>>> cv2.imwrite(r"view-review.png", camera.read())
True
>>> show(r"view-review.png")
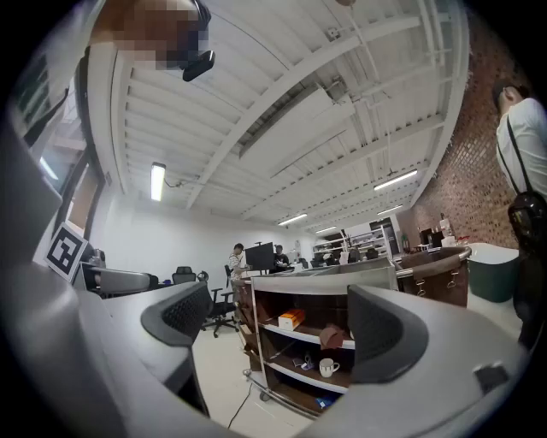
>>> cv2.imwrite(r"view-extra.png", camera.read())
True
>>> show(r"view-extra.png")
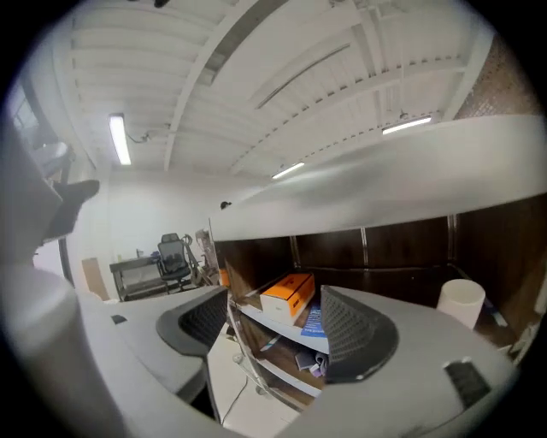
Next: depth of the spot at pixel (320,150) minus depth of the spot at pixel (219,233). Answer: Subtracting the depth of the spot at pixel (219,233) from that of the spot at pixel (320,150) gives 10.6 feet.
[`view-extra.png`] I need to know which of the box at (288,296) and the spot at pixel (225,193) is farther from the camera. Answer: Between the box at (288,296) and the spot at pixel (225,193), the object deeper in the scene is the spot at pixel (225,193).
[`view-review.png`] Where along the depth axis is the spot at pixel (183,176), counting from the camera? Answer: Along the camera's viewing axis, the spot at pixel (183,176) is 7.2 feet out.
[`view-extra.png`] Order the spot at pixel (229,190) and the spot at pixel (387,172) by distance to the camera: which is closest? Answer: For the spot at pixel (229,190) versus the spot at pixel (387,172), closer to the camera is the spot at pixel (387,172).
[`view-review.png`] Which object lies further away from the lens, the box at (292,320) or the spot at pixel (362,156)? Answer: Depth comparison of the box at (292,320) and the spot at pixel (362,156): the farther is the spot at pixel (362,156).
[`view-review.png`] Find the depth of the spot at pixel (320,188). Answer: The distance from the camera to the spot at pixel (320,188) is 11.4 feet.
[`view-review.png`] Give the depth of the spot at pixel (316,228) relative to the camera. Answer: The spot at pixel (316,228) lies at roughly 18.0 feet from the camera.
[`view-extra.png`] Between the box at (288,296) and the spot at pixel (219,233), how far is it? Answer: Straight-line distance, the spot at pixel (219,233) to the box at (288,296): 0.8 feet.
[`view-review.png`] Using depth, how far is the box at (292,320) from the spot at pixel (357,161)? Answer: The distance separating the box at (292,320) and the spot at pixel (357,161) is roughly 9.2 feet.
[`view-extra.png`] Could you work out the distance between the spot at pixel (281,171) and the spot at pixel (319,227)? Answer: The segment joining the spot at pixel (281,171) and the spot at pixel (319,227) has a length of 13.7 feet.
